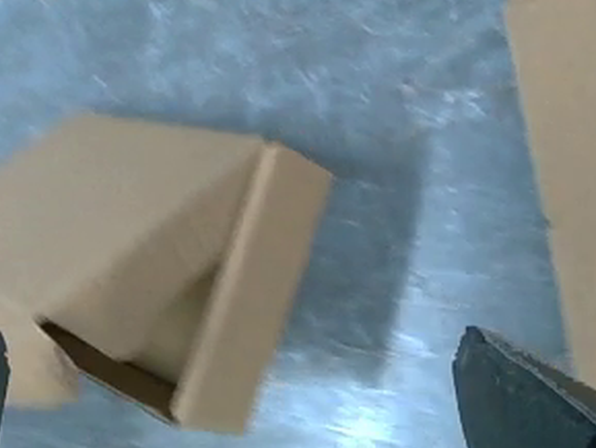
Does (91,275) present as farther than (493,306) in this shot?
No

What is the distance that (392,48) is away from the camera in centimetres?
28.9

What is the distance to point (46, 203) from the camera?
24.8cm

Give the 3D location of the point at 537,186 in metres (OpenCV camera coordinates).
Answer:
(0.077, -0.012, 0.266)

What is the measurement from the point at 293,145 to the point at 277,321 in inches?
3.34

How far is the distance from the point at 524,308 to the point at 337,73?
0.11 meters

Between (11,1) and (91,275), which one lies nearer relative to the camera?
(91,275)

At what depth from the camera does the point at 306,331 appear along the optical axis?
294 millimetres

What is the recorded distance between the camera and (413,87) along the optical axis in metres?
0.28

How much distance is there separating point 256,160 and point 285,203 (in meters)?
0.01

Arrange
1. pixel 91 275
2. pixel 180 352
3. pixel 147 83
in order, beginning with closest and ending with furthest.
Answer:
pixel 91 275
pixel 180 352
pixel 147 83

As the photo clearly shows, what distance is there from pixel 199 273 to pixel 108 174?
0.05 metres

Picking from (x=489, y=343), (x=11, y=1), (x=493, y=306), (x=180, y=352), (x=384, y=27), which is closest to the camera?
(x=489, y=343)

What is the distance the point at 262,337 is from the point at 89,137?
0.11 meters

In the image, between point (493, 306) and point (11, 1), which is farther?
point (11, 1)

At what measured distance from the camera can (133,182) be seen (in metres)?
0.24

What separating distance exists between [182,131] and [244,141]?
33 millimetres

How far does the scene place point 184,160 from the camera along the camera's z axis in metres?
0.24

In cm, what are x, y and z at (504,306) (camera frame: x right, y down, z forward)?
(6.7, 2.7, 26.8)

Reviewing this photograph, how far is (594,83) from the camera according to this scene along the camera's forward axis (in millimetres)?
258

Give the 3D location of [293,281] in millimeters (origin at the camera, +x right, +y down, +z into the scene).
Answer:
(-2, 17, 242)

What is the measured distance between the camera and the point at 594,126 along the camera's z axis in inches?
10.11

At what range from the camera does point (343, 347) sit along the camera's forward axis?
28.8 cm
